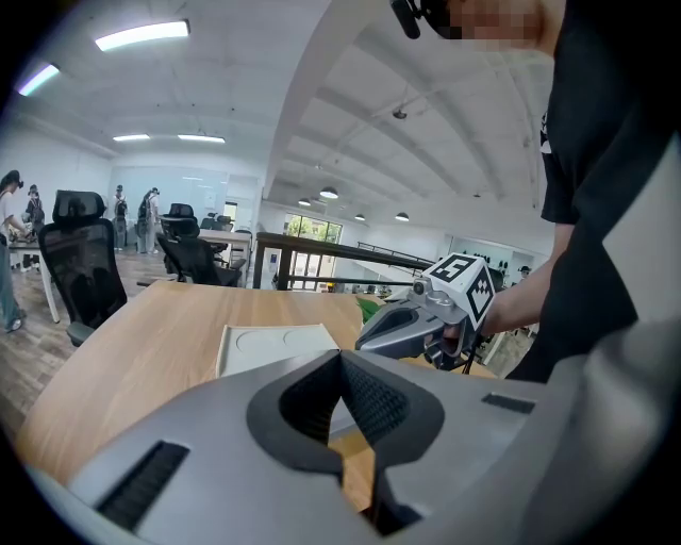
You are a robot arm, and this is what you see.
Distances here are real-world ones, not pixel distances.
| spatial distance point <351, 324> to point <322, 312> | 0.13 m |
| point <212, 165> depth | 3.44 m |
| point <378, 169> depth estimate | 4.33 m |
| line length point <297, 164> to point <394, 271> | 5.26 m |
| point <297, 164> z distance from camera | 4.58 m |
